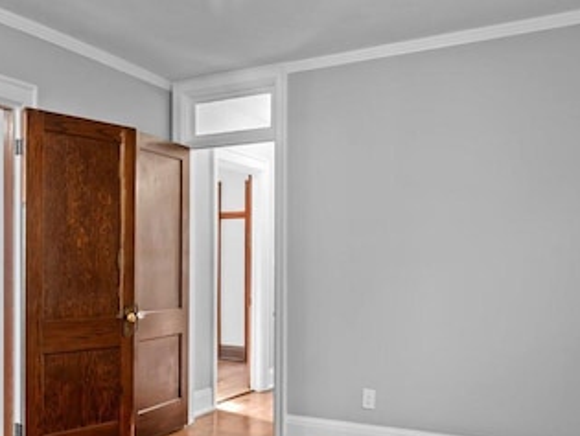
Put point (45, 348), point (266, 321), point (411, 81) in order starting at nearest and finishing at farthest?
point (45, 348), point (411, 81), point (266, 321)

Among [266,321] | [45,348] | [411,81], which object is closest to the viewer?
[45,348]

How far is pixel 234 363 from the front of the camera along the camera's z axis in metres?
8.67

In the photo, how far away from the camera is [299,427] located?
4.66 m

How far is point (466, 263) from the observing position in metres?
4.32

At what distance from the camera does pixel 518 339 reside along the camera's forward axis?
4.14 metres

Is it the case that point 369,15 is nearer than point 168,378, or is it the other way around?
point 369,15

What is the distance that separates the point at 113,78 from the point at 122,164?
728mm

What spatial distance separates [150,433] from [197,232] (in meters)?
1.69

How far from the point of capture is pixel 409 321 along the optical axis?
174 inches

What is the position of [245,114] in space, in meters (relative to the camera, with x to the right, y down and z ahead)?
(-0.36, -0.80, 5.34)

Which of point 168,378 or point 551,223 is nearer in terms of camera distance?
point 551,223

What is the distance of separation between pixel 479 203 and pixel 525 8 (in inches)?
44.1

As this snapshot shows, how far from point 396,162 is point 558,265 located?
3.82 feet

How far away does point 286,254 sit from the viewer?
479 cm

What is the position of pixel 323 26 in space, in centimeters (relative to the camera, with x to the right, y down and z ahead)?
(18, -114, 422)

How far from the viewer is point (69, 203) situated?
402 centimetres

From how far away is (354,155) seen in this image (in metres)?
4.67

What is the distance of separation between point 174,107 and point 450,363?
9.37 feet

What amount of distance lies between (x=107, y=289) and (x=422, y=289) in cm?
203

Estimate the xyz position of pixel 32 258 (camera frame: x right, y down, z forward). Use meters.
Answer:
(-1.50, 0.23, 3.77)

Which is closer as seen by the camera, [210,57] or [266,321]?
[210,57]

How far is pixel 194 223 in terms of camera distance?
5.44 metres
